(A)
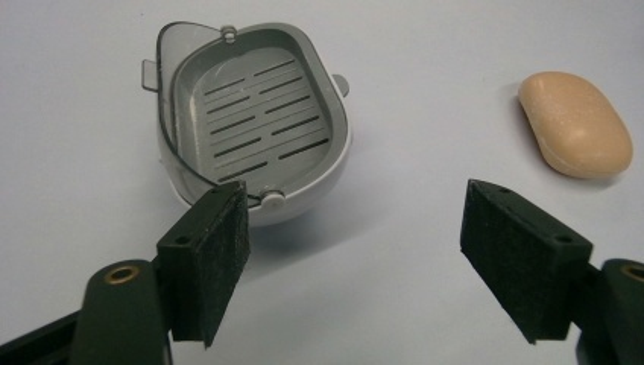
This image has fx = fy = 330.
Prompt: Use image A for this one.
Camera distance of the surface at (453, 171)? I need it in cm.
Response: 21 centimetres.

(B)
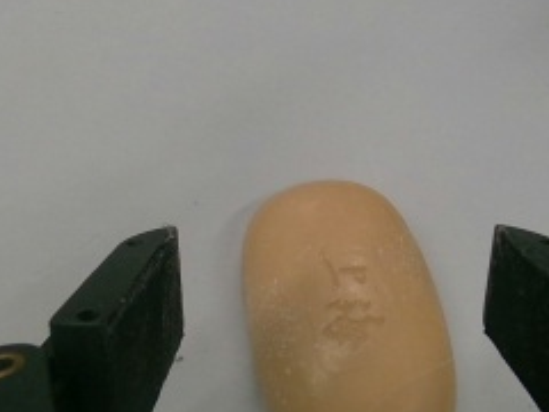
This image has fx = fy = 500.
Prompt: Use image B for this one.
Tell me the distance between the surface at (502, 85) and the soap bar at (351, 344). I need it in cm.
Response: 14 centimetres.

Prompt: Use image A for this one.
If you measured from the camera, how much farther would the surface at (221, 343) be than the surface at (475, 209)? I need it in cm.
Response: 5 centimetres.

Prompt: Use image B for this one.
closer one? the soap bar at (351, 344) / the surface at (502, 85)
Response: The soap bar at (351, 344).

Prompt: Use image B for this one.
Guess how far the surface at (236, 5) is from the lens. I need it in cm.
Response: 25 centimetres.

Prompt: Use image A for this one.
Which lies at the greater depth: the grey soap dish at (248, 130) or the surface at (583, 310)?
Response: The grey soap dish at (248, 130).

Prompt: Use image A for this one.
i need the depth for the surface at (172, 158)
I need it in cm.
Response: 16 centimetres.

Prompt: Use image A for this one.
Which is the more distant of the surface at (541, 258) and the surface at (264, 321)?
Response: The surface at (264, 321).

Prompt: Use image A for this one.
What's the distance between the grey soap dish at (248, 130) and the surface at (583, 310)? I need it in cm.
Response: 15 centimetres.

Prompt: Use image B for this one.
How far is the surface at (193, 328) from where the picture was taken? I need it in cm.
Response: 16 centimetres.

